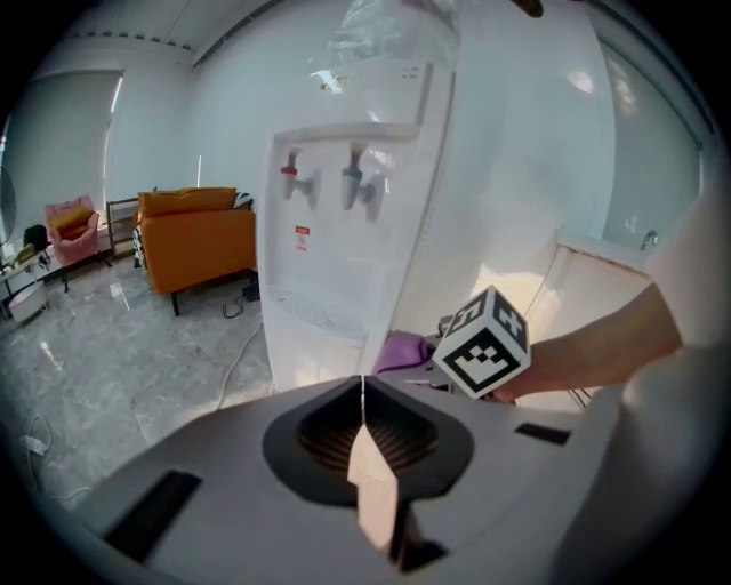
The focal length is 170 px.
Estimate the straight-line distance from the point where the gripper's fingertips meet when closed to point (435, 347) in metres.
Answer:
0.145

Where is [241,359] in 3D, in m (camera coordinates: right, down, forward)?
(-0.551, 0.301, 0.652)

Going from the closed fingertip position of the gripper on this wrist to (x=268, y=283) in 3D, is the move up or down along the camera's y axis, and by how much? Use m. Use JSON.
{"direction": "up", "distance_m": 0.073}

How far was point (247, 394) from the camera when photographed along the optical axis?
1.723 feet

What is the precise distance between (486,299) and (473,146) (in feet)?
2.344

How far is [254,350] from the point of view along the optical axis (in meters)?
0.713

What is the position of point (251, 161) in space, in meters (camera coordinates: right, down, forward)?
(-0.774, -0.906, 0.891)

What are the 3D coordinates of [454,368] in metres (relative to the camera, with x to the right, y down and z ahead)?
(0.086, 0.072, 0.145)

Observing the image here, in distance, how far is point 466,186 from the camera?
0.539 metres

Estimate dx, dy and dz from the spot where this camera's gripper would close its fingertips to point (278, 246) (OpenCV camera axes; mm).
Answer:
(-194, -154, 234)

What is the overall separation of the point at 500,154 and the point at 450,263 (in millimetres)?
484

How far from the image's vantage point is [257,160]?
871mm

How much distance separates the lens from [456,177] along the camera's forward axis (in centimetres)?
54.2

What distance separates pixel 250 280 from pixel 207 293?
34.7 centimetres

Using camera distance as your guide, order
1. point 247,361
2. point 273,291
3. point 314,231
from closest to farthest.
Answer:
point 314,231
point 273,291
point 247,361

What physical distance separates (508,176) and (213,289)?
1.815 metres

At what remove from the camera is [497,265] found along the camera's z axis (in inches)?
23.22

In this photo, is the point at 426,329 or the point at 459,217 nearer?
the point at 459,217

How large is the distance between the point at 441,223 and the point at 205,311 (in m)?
1.366

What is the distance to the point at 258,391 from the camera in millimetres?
552

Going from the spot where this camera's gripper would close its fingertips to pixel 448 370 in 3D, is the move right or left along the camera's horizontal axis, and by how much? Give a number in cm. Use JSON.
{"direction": "right", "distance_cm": 7.4}

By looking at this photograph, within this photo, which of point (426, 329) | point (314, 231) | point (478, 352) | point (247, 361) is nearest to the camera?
point (478, 352)

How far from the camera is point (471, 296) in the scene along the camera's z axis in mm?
673

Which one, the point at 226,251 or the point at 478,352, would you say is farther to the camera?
the point at 226,251

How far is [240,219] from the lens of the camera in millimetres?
941

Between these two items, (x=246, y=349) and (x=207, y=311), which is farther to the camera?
(x=207, y=311)

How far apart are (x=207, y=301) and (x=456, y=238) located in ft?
4.851
